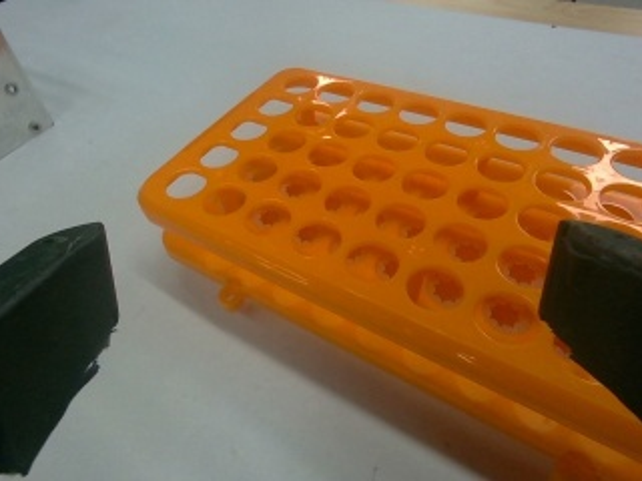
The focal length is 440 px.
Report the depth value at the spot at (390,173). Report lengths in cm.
The depth is 18.3 cm.

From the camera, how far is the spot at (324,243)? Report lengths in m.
Approximately 0.160 m.

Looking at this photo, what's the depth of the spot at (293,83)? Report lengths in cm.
It's roughly 24.1 cm from the lens.

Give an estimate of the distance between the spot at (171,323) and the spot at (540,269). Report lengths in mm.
Close to 152 mm.

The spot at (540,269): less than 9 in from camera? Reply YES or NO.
YES

